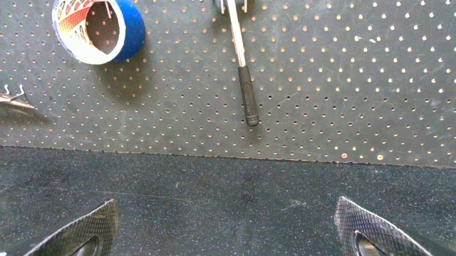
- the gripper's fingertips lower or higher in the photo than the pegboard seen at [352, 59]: lower
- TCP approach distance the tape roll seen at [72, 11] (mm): 245
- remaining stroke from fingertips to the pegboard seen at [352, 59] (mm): 239
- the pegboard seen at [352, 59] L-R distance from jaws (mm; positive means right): 142
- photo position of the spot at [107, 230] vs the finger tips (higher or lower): lower
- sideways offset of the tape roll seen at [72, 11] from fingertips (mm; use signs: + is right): -211
